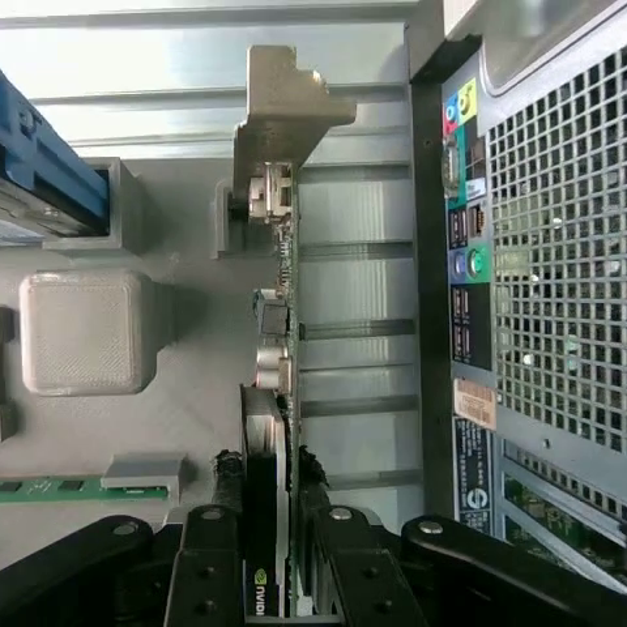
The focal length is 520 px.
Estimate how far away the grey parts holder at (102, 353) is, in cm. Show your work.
Real size ≈ 2.9 cm
Edge pixels: (94, 269), (98, 395)
Size in pixels = √((98 − 94)² + (395 − 269)²) = 126 px
Distance = focal length × real size / size in pixels = 520 × 2.9 / 126 = 12.0 cm
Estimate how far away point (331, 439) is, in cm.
26.9
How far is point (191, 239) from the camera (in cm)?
25.7
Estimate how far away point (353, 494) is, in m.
0.269
